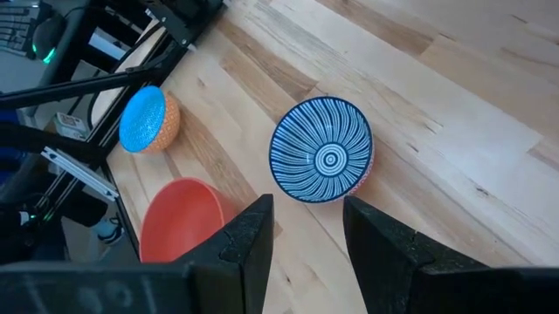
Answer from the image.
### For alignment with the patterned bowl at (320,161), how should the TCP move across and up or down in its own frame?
right by 3.5 centimeters, then down by 7.0 centimeters

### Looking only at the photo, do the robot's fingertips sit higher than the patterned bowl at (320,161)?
no

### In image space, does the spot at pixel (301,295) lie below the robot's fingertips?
yes

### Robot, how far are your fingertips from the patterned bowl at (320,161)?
24.4 centimeters

